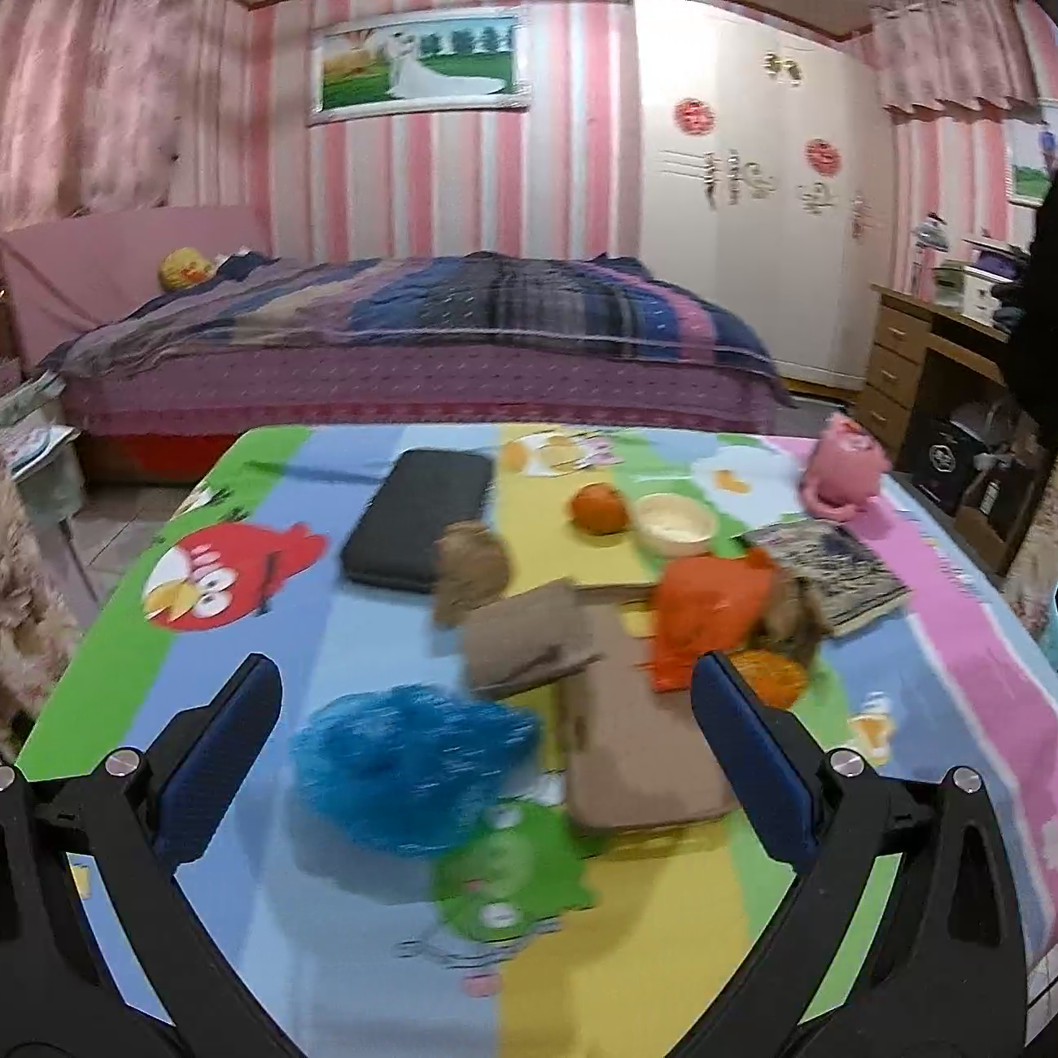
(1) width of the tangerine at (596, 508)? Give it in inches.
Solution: 1.6 inches wide.
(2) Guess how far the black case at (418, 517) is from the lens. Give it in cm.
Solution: The depth is 33.8 centimeters.
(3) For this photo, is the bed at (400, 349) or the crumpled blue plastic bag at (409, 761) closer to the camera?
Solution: It's the crumpled blue plastic bag.
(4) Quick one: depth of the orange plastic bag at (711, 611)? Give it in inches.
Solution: The camera is 8.8 inches from the orange plastic bag at (711, 611).
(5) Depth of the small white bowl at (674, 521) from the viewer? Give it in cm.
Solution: Maybe 34.8 centimeters.
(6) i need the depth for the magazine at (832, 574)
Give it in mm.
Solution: It's 278 millimeters away.
